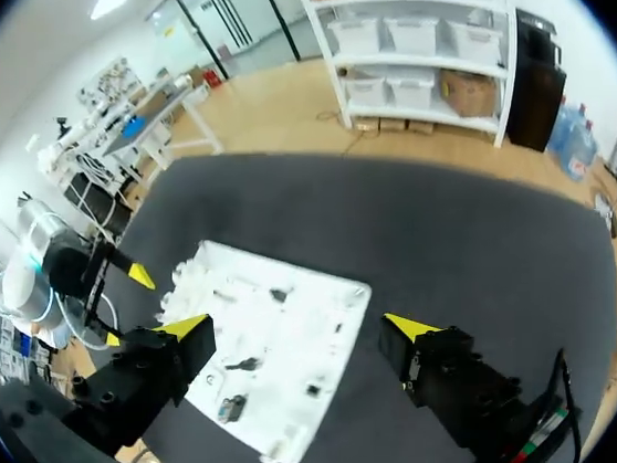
For this photo, is pixel column 279, row 144 or pixel column 236, row 321 closer to the camera?
pixel column 236, row 321
For this photo, is pixel column 362, row 382 or the board near column 299, row 298 closer to the camera?
pixel column 362, row 382
For this photo, is pixel column 335, row 432 or pixel column 282, row 39 closer to the camera?
pixel column 335, row 432
For this photo, is pixel column 447, row 151 or pixel column 196, row 171 closer to the camera?
pixel column 196, row 171
